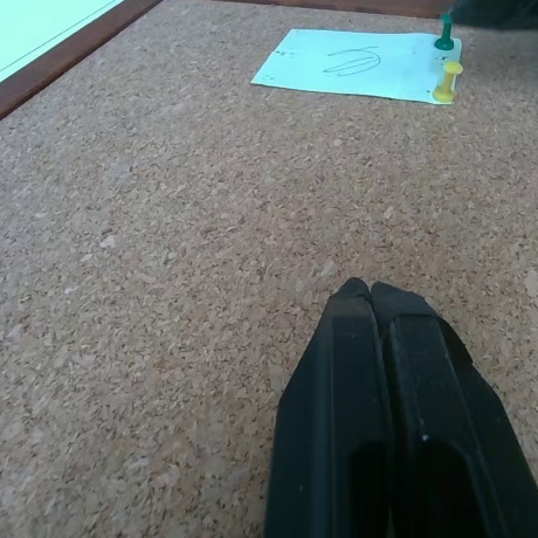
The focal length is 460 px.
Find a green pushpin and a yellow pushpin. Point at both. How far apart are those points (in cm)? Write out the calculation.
Green pushpin: pixel (443, 43), depth ≈ 18.7 cm
Yellow pushpin: pixel (443, 92), depth ≈ 16.5 cm
Offset across the image ≈ 2.9 cm
Depth offset = 18.7 − 16.5 = 2.2 cm
Total distance = √(offset across the image² + depth offset²) = √(2.9² + 2.2²) = 3.6 cm
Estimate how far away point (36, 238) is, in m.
0.13
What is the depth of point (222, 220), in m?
0.13
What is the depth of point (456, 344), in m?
0.08
